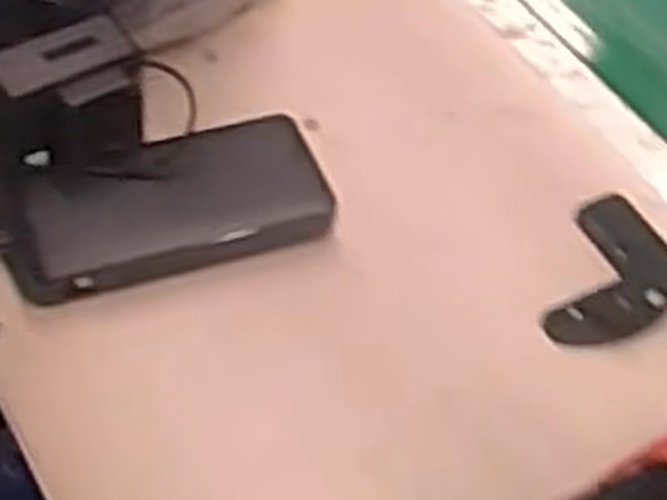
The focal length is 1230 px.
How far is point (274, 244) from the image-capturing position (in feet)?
1.998

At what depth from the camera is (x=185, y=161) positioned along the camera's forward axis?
2.036ft

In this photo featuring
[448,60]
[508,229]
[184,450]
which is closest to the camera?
[184,450]

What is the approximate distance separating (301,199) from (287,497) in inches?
5.86

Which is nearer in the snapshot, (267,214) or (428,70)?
(267,214)

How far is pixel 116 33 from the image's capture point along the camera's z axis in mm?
612

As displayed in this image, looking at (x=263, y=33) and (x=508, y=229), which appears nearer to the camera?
(x=508, y=229)

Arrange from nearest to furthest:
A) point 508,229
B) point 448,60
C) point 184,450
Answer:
point 184,450 → point 508,229 → point 448,60

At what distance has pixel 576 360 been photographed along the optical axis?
1.952 ft

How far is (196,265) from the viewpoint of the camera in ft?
1.947

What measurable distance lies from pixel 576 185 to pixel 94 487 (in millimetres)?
298

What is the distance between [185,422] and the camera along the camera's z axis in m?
0.561

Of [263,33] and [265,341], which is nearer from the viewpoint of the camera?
[265,341]

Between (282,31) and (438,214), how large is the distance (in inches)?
6.15

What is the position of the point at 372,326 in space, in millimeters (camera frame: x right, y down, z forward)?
(19, 37, 600)

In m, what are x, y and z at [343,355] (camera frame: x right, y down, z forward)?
(0.005, 0.050, 0.588)

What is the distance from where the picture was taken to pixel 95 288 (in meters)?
0.587

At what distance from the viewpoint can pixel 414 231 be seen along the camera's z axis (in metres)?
0.637

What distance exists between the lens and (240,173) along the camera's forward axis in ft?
2.026

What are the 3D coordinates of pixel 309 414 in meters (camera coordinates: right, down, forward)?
(-0.011, 0.076, 0.569)

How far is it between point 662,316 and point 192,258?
0.230 meters

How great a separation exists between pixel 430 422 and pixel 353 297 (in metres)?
0.076

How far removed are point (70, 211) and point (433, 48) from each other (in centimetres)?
24.2
